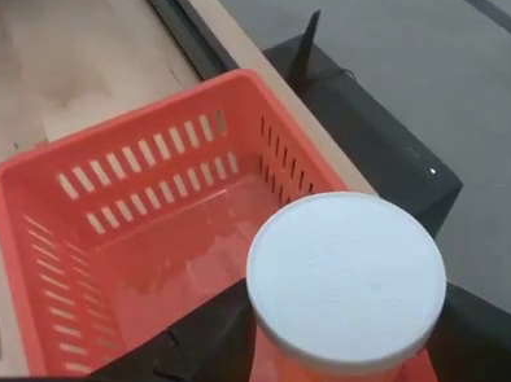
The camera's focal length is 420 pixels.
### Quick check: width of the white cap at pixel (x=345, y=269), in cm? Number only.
4

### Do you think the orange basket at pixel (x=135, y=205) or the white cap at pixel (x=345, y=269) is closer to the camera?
white cap

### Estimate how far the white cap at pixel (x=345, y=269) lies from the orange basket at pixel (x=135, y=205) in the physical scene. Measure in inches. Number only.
5

